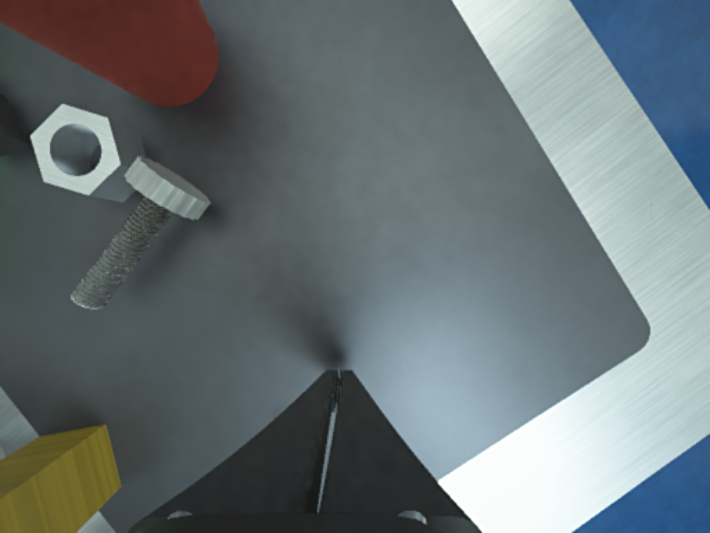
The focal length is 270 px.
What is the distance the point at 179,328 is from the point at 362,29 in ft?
0.540

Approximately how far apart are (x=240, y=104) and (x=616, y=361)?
22.1 centimetres

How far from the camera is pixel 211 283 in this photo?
13.0 centimetres

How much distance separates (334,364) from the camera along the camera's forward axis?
0.133 m

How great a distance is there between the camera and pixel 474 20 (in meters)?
0.125

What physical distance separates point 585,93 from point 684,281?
10.4 centimetres

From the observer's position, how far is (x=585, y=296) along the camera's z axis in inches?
5.22

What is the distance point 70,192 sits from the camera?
0.127 meters

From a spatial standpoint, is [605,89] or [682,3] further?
[682,3]

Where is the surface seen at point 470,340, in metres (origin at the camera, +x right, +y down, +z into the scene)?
(0.057, 0.037, 0.133)

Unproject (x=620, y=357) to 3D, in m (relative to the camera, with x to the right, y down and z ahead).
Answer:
(0.132, 0.045, 0.135)

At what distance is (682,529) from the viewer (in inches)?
35.51

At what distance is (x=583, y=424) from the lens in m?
0.137

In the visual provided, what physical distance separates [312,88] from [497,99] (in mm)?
86

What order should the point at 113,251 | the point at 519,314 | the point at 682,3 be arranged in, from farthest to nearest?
the point at 682,3
the point at 519,314
the point at 113,251

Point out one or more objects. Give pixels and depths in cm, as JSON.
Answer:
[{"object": "bolt", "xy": [139, 228], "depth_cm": 11.0}, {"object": "block", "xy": [57, 482], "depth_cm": 11.0}, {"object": "nut", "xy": [75, 149], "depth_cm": 11.9}]

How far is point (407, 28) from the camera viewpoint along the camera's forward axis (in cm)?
12.4
